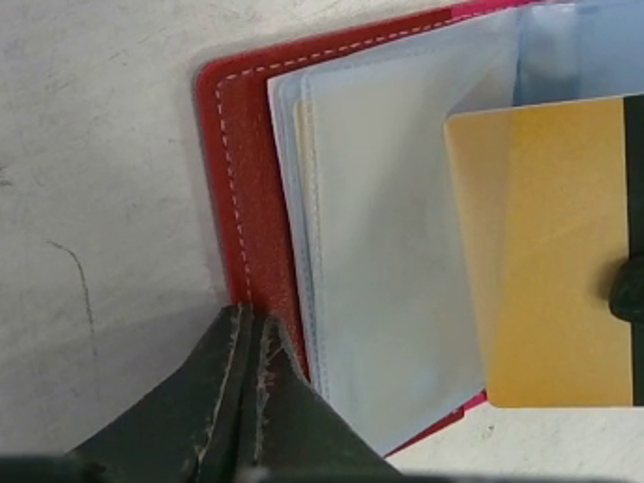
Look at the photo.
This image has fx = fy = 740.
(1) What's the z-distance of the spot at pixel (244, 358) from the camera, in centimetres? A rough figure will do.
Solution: 11 centimetres
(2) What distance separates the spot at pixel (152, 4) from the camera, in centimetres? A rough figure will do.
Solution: 12 centimetres
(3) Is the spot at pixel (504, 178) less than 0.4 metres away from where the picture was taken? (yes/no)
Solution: Yes
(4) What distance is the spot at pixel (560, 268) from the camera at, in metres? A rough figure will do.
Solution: 0.17 metres
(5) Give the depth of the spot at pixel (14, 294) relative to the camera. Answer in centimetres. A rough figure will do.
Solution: 13 centimetres
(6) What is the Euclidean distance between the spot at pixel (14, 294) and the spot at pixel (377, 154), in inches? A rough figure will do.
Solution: 3 inches
